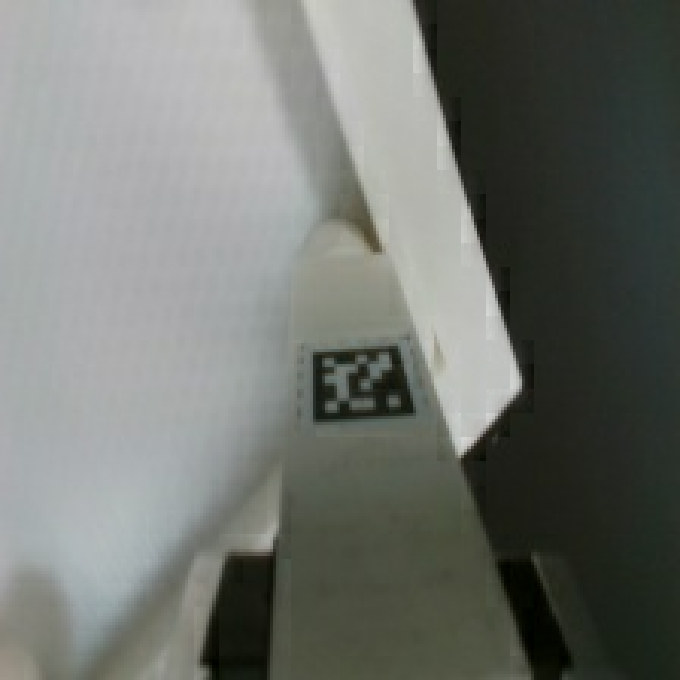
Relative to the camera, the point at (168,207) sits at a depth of 16.9 centimeters.
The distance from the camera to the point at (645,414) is 20.8 centimeters.
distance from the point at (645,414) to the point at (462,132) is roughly 11.0 centimeters
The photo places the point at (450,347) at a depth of 16.5 centimeters.
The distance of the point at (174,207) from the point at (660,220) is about 18.7 centimeters.
